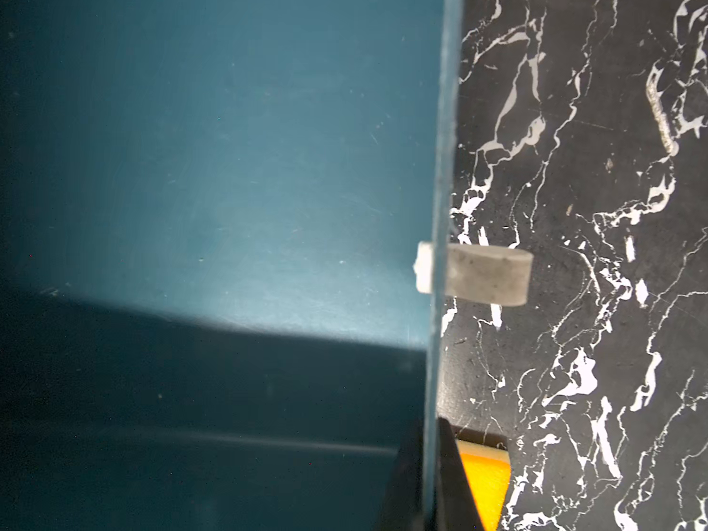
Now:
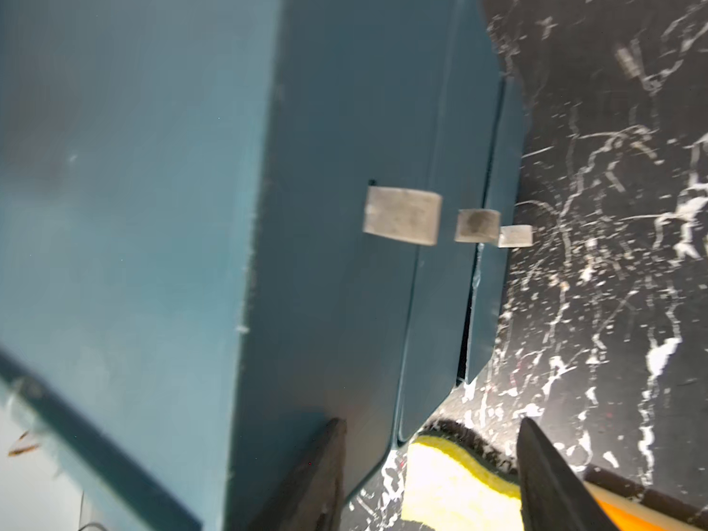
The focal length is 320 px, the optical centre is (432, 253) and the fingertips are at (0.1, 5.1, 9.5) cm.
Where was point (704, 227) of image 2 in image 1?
[477, 223]
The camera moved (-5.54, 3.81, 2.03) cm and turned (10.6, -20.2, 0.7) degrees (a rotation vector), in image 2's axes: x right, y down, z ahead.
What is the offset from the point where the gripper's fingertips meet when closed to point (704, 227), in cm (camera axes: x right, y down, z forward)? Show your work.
Same point in image 1: (477, 223)
Lens distortion: small
Without the rotation = (477, 223) rotated by (-10.6, 20.2, -0.7) degrees = (604, 282)
Disparity in x = 604 − 704 = -100 px
Pixels from centre = 604 − 432 = 172 px
Depth = (focal length × move right − pixels from centre × move ahead) ÷ disparity = (320 × (-5.54) − 172 × 2.03) ÷ (-100) = (-1772.8 − 349.16) ÷ (-100) = -2121.96 ÷ (-100) = 21.2 cm
Right of the camera = (x − centre x) × depth ÷ focal length = (704 − 432) × 21.2 ÷ 320 = 18.0 cm
Down from the camera = (y − centre y) × depth ÷ focal length = (227 − 253) × 21.2 ÷ 320 = -1.7 cm
From the fingertips = (right, down, depth) − fingertips = (18.0, -1.7, 21.2) − (0.1, 5.1, 9.5) = (17.9, -6.8, 11.7) cm
Is that point where the fingertips would close? no
